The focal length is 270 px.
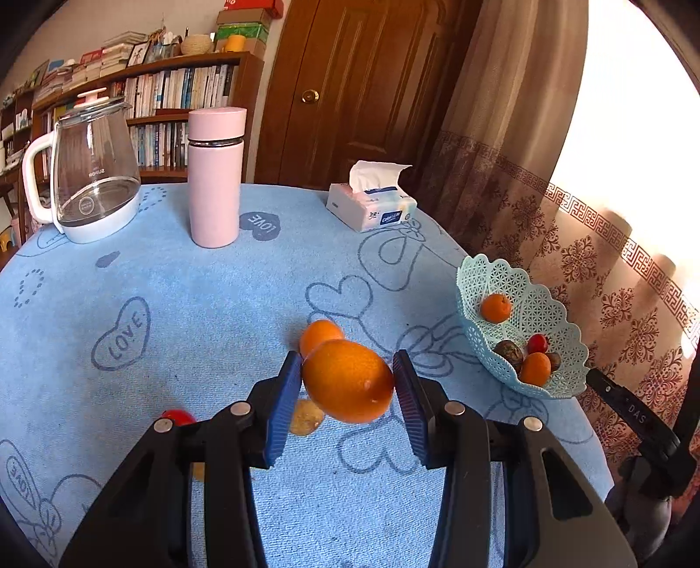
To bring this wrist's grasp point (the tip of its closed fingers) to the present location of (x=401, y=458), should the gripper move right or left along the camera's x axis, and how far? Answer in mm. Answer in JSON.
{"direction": "right", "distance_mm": 40}

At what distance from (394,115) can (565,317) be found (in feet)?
3.751

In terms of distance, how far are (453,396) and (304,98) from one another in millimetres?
1253

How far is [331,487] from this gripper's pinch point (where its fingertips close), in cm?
9.7

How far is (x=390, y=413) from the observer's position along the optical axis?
19.4 cm

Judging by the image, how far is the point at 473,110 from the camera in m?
0.725

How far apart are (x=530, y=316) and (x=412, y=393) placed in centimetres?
33.5

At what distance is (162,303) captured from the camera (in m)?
0.212

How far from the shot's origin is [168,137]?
87.0 cm

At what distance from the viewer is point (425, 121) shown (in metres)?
1.063

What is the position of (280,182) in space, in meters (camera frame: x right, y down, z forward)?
(-0.332, -0.525, 1.234)

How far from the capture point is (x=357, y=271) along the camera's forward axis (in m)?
0.321

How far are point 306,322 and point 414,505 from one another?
0.597ft

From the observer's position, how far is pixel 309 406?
0.539 ft

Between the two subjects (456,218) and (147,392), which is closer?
(147,392)

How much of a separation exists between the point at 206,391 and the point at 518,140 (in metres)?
1.043

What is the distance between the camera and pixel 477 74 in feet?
2.193

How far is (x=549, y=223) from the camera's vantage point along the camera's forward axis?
607mm

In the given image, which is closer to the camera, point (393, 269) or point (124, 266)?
point (124, 266)

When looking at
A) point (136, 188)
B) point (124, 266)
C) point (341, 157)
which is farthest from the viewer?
point (341, 157)

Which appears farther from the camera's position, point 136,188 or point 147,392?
point 136,188

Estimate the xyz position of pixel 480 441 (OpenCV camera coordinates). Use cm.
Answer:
(3.6, 4.2, 5.8)

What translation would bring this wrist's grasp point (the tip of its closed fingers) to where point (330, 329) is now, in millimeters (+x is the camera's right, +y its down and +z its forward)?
(-13, -3, 77)

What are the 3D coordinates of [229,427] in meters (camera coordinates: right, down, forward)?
(-0.033, 0.039, 0.063)

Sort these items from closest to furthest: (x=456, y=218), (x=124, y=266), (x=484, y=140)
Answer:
(x=124, y=266)
(x=484, y=140)
(x=456, y=218)

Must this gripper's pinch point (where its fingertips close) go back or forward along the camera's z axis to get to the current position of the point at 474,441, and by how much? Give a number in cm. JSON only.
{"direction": "back", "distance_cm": 7.2}

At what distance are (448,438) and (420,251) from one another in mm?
357
